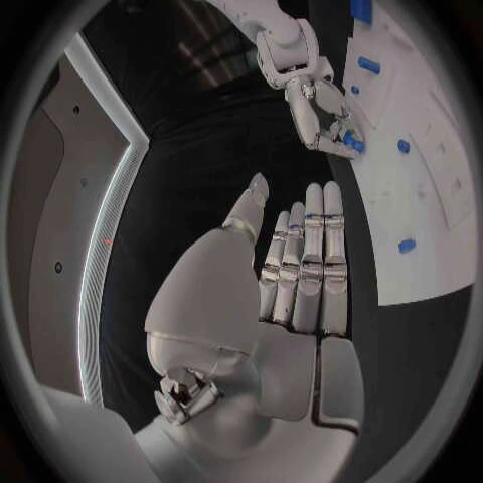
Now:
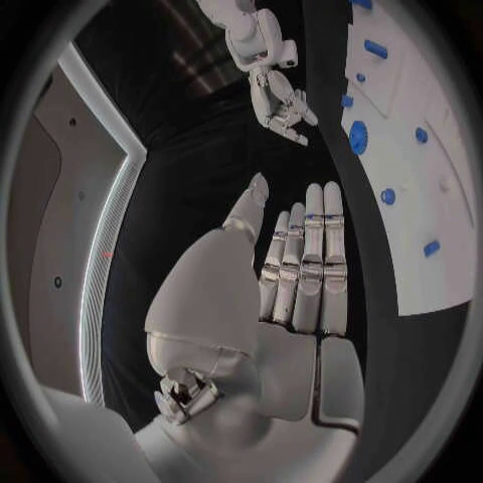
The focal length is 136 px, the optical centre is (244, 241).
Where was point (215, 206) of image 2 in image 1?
[215, 199]
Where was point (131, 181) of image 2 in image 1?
[133, 170]
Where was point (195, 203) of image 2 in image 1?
[196, 195]
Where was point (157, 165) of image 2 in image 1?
[159, 155]
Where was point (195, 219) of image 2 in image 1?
[195, 211]
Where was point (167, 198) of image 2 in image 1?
[168, 189]
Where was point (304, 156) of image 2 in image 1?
[302, 157]
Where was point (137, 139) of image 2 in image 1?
[140, 128]
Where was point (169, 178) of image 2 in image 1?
[170, 169]
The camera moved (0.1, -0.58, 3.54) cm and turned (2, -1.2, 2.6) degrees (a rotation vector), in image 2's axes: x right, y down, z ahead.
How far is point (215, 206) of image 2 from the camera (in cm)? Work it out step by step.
Same point in image 1: (215, 199)
Lens distortion: too large to triangulate
Estimated depth ≈ 75.7 cm
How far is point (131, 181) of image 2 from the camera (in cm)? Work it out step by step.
Same point in image 1: (133, 170)
Lens distortion: too large to triangulate
Estimated depth ≈ 101.8 cm
